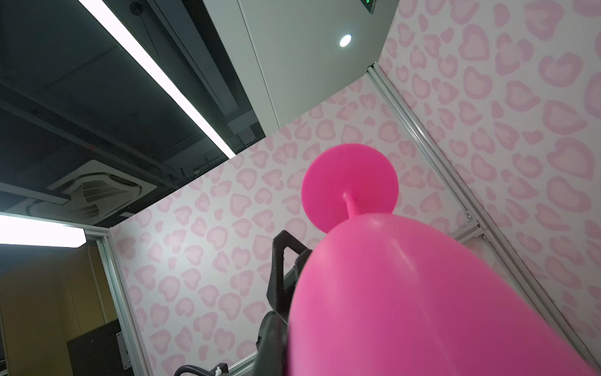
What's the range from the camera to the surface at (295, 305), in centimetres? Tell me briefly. From the lens, the surface at (295, 305) is about 8.3 cm away.
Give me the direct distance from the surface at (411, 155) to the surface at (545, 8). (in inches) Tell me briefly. The surface at (411, 155) and the surface at (545, 8) sit about 17.6 in from each other.
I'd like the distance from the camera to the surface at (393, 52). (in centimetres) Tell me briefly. The camera is separated from the surface at (393, 52) by 78.7 cm.
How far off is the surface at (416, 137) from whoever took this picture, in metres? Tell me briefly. The camera is separated from the surface at (416, 137) by 0.833 m.
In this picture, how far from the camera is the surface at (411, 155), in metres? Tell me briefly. The camera is separated from the surface at (411, 155) by 0.842 m.
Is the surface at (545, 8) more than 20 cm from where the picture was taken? Yes
